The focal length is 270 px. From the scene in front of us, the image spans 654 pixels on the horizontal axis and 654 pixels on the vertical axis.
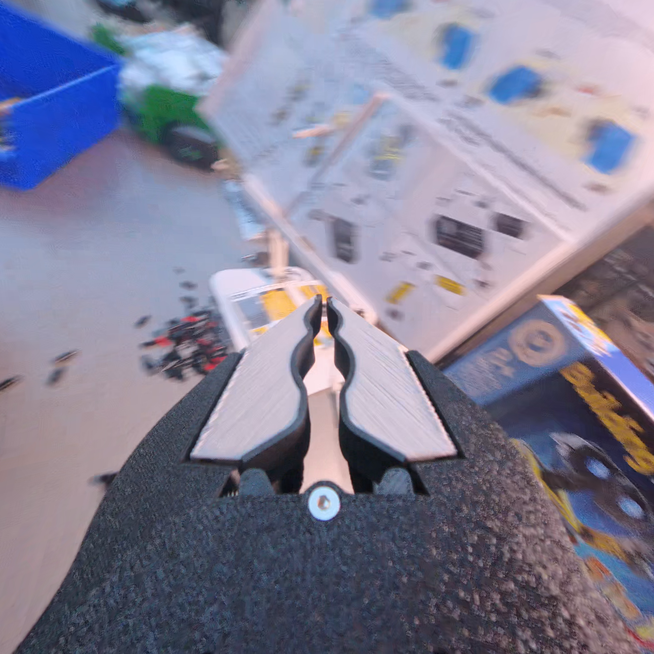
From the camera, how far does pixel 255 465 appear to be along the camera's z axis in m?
0.063

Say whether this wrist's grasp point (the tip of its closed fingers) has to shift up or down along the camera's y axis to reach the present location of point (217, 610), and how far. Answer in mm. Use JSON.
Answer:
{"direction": "down", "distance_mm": 55}

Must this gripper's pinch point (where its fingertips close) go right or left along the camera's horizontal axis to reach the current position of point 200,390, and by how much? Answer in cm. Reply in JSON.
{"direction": "left", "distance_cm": 3.7}

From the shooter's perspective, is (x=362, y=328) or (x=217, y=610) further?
(x=362, y=328)

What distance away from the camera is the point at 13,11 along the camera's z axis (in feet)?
1.349

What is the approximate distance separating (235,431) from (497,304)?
201mm

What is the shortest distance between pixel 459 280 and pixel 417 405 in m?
0.161

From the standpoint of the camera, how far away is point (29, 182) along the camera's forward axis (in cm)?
35.3

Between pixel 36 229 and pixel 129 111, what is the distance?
1.092ft

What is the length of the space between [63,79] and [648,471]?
0.911 meters

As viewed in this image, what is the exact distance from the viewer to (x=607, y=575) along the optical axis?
23.2cm

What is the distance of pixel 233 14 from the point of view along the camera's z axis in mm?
3661

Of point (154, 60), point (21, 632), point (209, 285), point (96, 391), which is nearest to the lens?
point (21, 632)

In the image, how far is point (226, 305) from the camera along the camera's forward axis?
381 millimetres

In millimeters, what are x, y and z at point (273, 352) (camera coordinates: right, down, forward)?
(-19, 9, 95)

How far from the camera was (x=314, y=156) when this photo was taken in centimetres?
25.2

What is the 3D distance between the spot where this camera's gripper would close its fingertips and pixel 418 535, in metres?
0.118

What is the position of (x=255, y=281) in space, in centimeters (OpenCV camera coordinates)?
(-11.2, -7.1, 43.1)

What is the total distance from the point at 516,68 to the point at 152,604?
1.019 ft

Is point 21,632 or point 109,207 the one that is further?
point 109,207

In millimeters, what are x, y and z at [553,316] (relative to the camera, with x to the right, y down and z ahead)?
(218, -10, 265)

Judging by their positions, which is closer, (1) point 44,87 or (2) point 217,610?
(2) point 217,610

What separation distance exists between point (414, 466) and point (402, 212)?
8.13 inches

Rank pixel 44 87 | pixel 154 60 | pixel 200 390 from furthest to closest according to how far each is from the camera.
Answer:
pixel 154 60
pixel 44 87
pixel 200 390

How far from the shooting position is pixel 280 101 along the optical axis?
0.875 feet

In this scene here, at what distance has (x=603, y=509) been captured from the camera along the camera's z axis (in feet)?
0.765

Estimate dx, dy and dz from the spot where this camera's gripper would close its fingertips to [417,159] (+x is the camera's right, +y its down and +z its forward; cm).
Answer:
(7.1, -11.7, 6.4)
